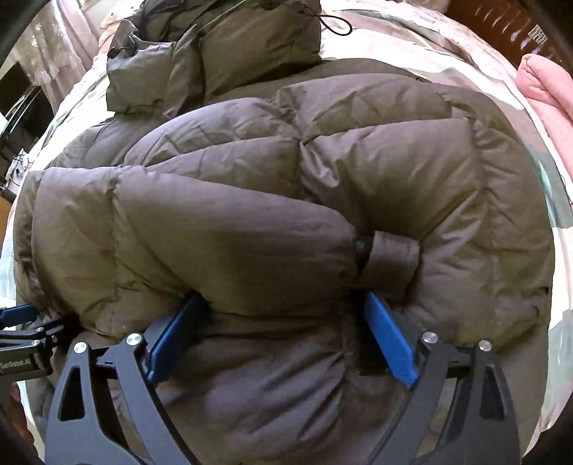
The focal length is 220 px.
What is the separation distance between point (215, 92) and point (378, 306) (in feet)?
0.800

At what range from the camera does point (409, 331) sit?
0.222ft

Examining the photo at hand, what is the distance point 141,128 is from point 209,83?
0.094m

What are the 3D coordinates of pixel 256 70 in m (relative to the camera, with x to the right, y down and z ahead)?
(-0.030, -0.182, 0.194)

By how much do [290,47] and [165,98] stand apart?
0.159 m

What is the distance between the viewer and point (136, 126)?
0.197m

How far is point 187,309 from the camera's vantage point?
82mm

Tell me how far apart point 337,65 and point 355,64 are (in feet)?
0.076

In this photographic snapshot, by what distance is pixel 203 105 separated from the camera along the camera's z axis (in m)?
0.198

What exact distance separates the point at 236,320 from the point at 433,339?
0.081m

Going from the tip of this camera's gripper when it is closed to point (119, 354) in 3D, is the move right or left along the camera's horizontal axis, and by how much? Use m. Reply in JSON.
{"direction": "left", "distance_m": 0.059}

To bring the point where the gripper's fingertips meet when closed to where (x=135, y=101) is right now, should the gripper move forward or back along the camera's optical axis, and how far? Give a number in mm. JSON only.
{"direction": "forward", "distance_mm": 61}

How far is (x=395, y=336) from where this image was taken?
68 mm

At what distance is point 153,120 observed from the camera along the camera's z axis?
0.645 feet

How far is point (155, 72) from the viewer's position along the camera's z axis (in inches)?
6.55

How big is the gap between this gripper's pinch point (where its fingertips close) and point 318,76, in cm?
22.2

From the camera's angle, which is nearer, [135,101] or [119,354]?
[119,354]

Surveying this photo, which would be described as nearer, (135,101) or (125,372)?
(125,372)

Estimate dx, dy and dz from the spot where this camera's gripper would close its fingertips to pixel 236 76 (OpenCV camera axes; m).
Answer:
(-0.052, -0.207, 0.061)

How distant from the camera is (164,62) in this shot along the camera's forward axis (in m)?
0.161

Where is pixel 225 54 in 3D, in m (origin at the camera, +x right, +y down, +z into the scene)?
(-0.061, -0.189, 0.170)

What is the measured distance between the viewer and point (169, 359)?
0.218 feet

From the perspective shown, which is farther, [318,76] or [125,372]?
[318,76]

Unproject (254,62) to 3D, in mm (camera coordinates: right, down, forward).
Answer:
(-32, -188, 187)

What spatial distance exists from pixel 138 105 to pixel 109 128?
62mm
